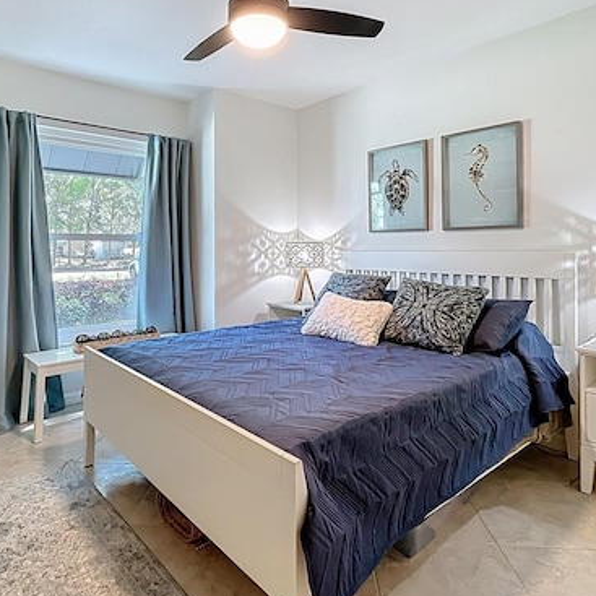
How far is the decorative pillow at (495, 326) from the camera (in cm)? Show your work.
Endpoints: (467, 350), (532, 302)
Physical size ≈ 43.0 cm
Size in the image = √((532 - 467)² + (350 - 302)²) = 81 px
Focal length ≈ 450 px
Depth = focal length · physical size / size in the image = 450 · 43.0 / 81 = 238.9 cm
